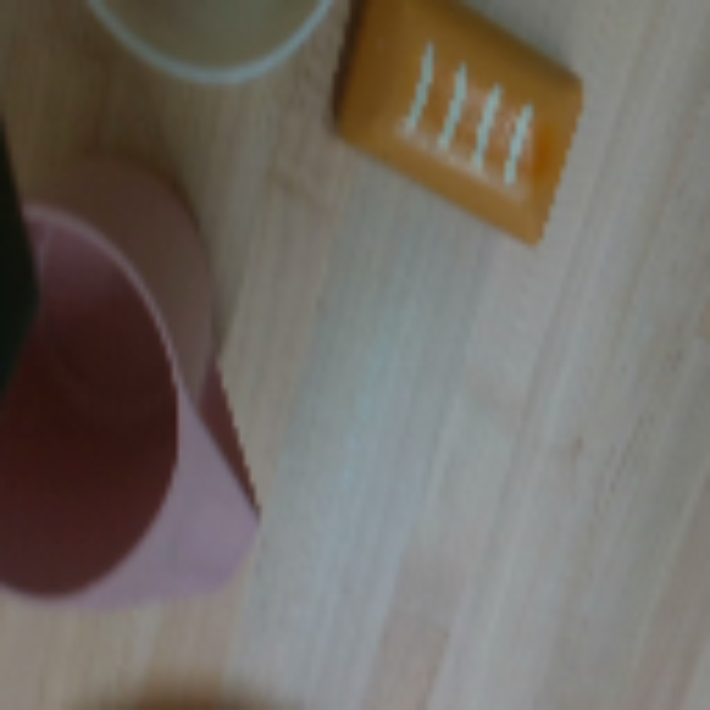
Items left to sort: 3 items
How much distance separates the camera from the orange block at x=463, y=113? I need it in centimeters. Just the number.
23.5
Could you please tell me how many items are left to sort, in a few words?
3 items
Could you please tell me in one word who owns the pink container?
Unknown
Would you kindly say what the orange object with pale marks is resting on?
The orange object is resting on a wooden surface.
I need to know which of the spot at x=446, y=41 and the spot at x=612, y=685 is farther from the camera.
spot at x=612, y=685
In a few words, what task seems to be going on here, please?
Possibly tabletop object handling; it's unclear
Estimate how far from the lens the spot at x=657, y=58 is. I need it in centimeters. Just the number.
25.2
